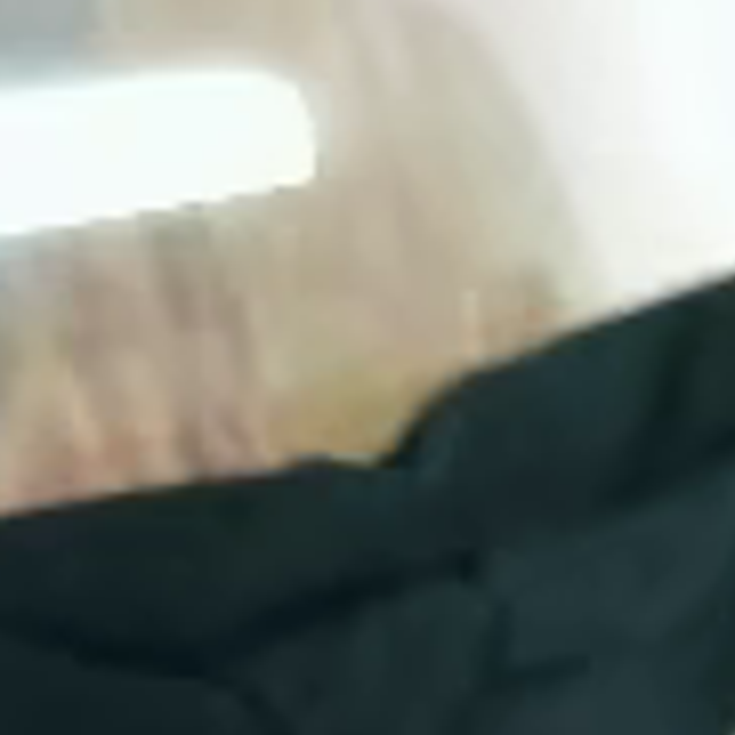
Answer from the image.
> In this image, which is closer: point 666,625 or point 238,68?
point 238,68
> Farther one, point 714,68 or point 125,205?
point 714,68
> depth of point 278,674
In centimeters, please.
42.4 cm
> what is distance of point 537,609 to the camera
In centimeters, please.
53.1 cm
